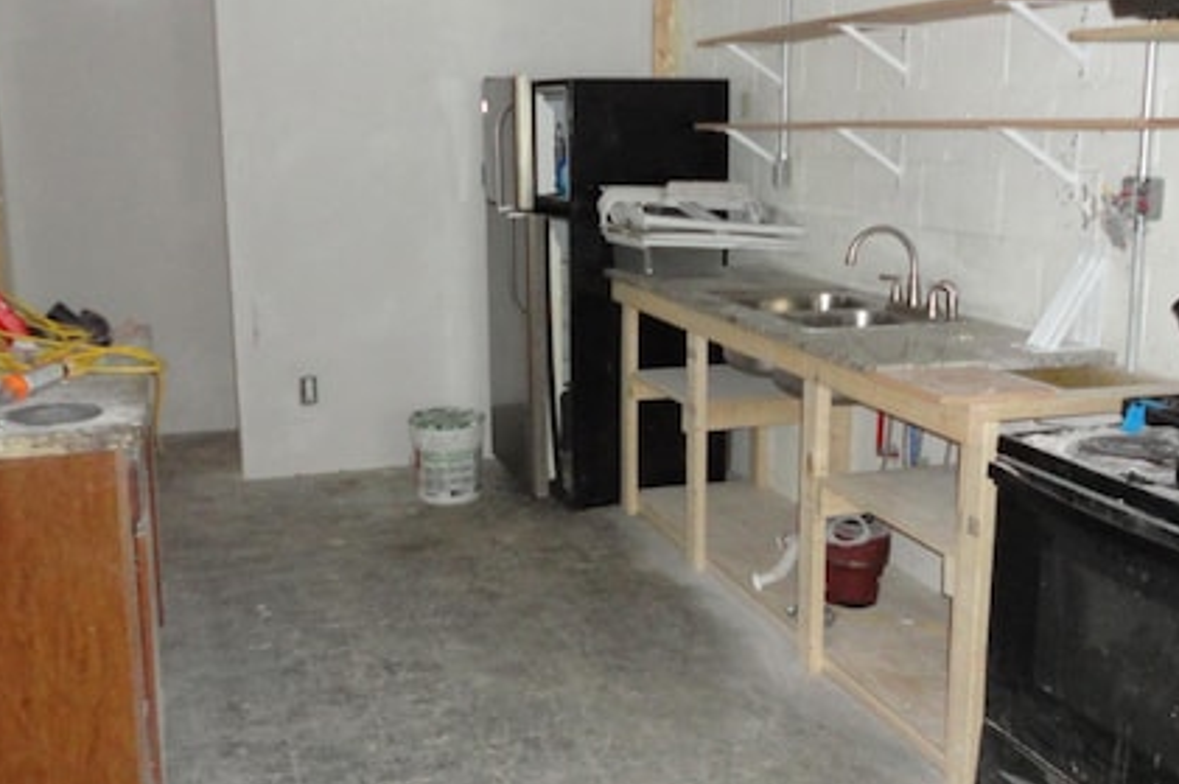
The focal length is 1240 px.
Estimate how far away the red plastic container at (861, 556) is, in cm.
364.1
